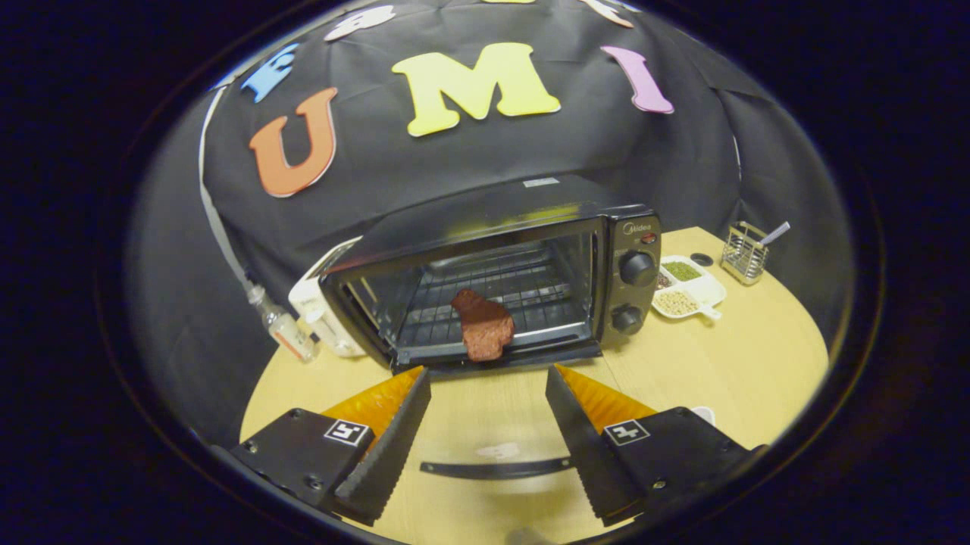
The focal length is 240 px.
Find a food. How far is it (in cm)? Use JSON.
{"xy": [486, 319], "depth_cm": 27.6}
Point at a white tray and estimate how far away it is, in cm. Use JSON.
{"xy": [699, 286], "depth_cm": 29.8}
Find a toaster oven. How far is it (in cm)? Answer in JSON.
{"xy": [536, 266], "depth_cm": 40.7}
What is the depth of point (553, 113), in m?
0.429
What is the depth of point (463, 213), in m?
0.266
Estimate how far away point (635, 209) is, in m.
0.179
